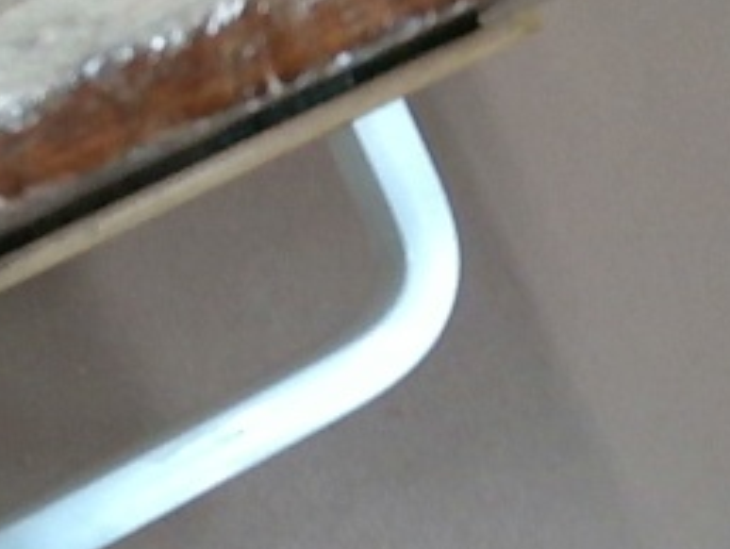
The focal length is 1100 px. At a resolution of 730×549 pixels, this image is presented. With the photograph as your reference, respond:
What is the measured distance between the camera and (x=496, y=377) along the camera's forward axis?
0.971 feet

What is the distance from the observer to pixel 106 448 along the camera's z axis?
10.50 inches

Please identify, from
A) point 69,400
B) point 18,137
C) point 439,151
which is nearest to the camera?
point 18,137

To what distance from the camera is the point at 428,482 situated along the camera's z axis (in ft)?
0.947

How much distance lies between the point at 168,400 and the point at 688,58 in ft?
0.571

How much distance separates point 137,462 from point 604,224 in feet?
0.639

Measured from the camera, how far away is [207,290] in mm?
276

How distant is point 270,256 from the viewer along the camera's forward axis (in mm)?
281

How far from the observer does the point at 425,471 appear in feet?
0.947

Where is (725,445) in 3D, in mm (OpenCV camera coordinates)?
(100, 48, 313)

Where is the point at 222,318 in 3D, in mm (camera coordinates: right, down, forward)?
(-37, 11, 277)

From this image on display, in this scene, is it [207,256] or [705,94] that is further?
[705,94]

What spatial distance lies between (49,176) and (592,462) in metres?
0.229

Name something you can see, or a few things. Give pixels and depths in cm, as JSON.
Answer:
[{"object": "handle", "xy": [219, 440], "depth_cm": 14.4}]

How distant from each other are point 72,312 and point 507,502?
0.409 ft

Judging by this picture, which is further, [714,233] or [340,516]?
[714,233]

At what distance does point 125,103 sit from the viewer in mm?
101

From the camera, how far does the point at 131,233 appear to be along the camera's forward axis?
10.72 inches
